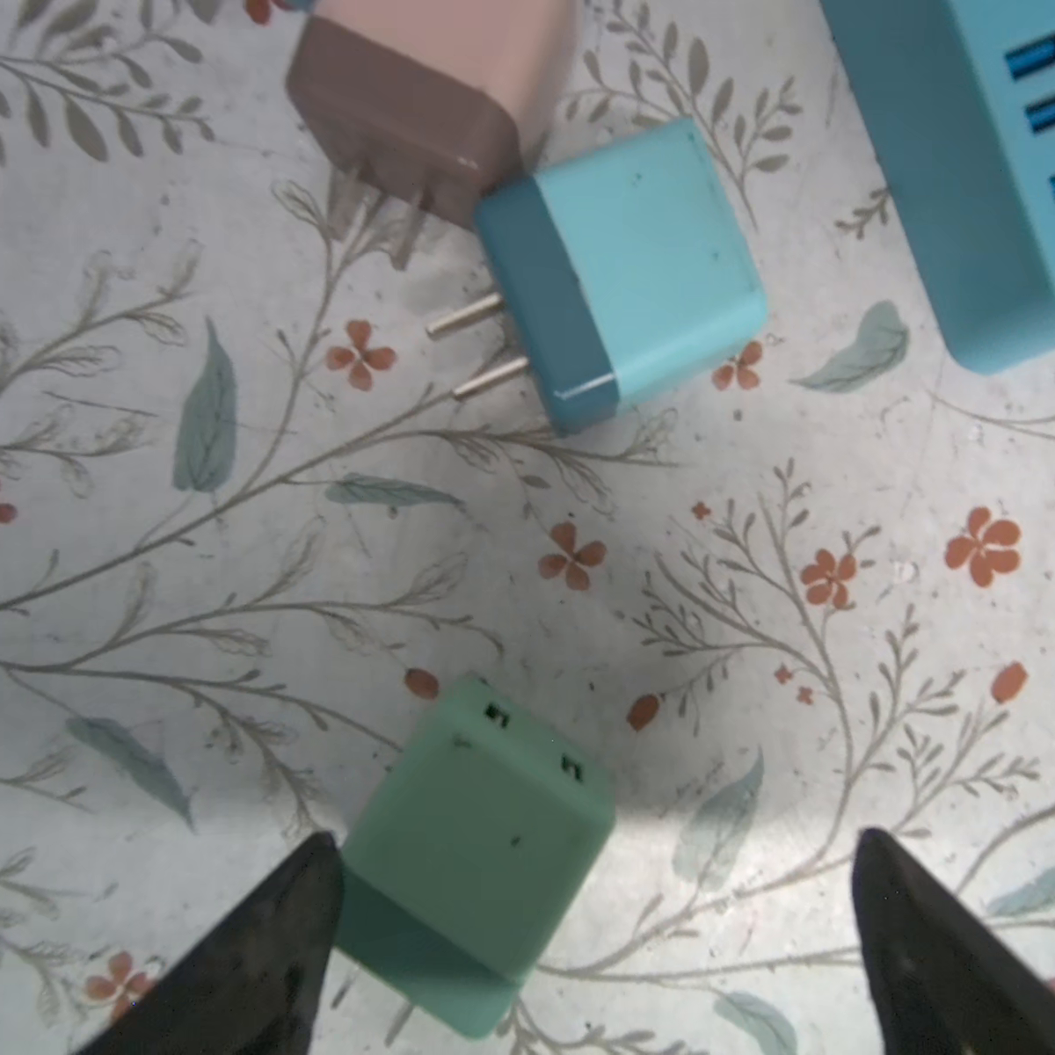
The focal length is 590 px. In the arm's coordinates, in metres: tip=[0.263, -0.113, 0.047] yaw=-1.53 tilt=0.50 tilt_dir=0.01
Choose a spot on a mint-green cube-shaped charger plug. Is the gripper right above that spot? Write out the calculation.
Mint-green cube-shaped charger plug: pixel (481, 840)
Spot straight below the gripper: (589, 827)
Error right in the image ≈ -0.020 m
Error up in the image ≈ -0.001 m
Image right, in the arm's axes = (cos(yaw), sin(yaw)) = (cos(-1.53), sin(-1.53)) = (0.041, -0.999)
Image up, in the arm's axes = (-sin(yaw), cos(yaw)) = (0.999, 0.041)
Move = error right · image right + error up · image up = -0.020 · (0.041, -0.999) + (-0.001) · (0.999, 0.041) = (-0.002, 0.020) m
Goal = tip + move = (0.263, -0.113) + (-0.002, 0.020) = (0.261, -0.093) m
Distance to move = √((-0.002)² + 0.020²) = 0.02010 m
Lined up (within 0.02 m)? 0.02010 ≥ 0.02, so no
